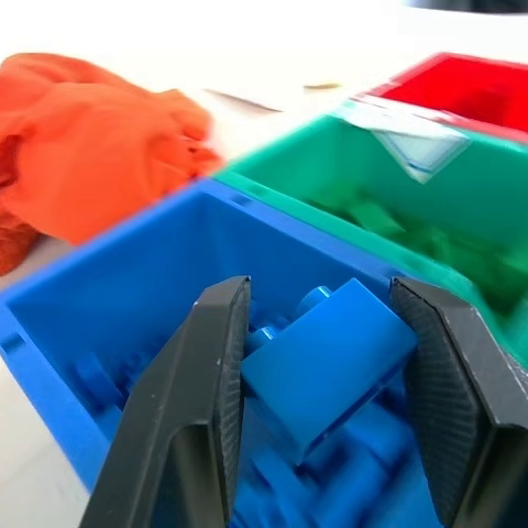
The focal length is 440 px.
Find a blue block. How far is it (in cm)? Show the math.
Pixel: (318, 360)
Opposite edges: (271, 414), (382, 302)
Size in the image = sqrt((382 - 271)^2 + (414 - 302)^2) = 158 px
Real size: about 2.9 cm
Depth = focal length * real size / size in the image = 440 * 2.9 / 158 = 8.1 cm
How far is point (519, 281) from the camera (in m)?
0.212
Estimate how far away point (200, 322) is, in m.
0.073
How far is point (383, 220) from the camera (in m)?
0.265
